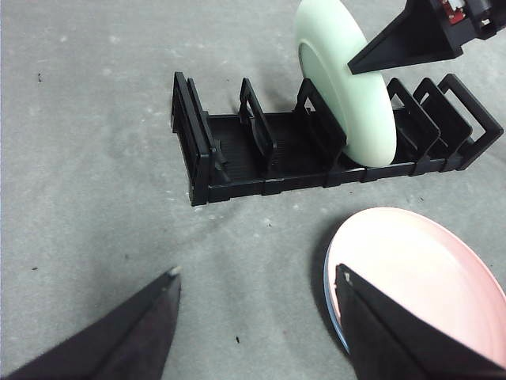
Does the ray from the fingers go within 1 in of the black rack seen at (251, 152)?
no
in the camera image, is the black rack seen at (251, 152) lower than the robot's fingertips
no
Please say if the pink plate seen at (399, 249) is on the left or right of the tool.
right
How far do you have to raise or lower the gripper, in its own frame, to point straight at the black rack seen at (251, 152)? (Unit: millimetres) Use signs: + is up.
-36
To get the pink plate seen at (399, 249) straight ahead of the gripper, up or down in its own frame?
down
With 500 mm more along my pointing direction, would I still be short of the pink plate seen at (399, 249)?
no
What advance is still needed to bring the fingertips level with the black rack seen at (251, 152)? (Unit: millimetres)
313
